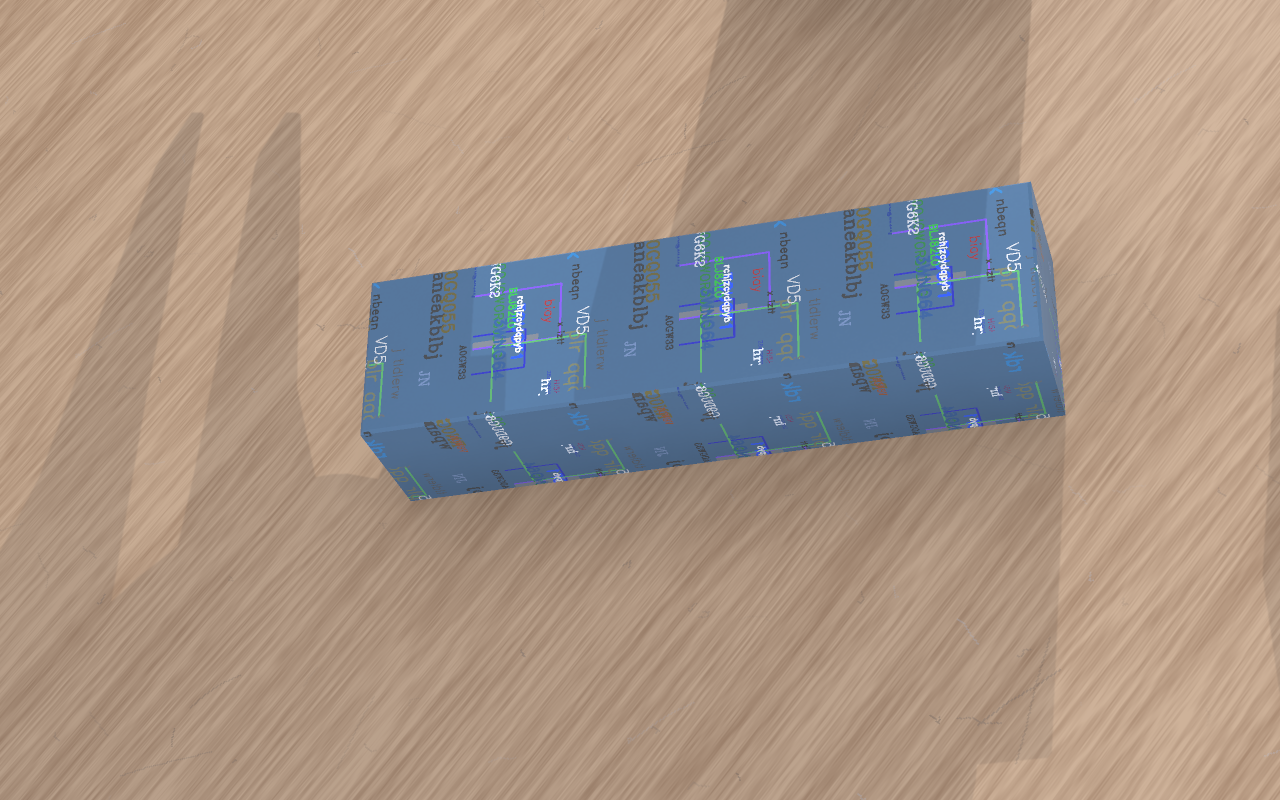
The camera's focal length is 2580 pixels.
- Depth estimate for the box seen at (716, 345), please. A rough figure will do.
- Approx. 649 mm.
- what is distance of the spot at (1050, 302) to the camera
A rough figure will do.
- Approx. 655 mm.
- depth of the spot at (1027, 287)
A rough figure will do.
- Approx. 631 mm.
- Can you tell how far the spot at (1220, 435) is from the camera? A rough figure will do.
- Approx. 640 mm.
- Find the distance between the spot at (765, 241) and the box seen at (716, 345). A rough figure will do.
- Approx. 32 mm.
- Guess how far the spot at (765, 241) is from the lens. A rough figure will do.
- Approx. 660 mm.
- If I'm looking through this camera, how far away is the spot at (504, 388)? A rough figure will do.
- Approx. 661 mm.
- What distance is the spot at (758, 273) from the camera at? A rough figure will do.
- Approx. 656 mm.
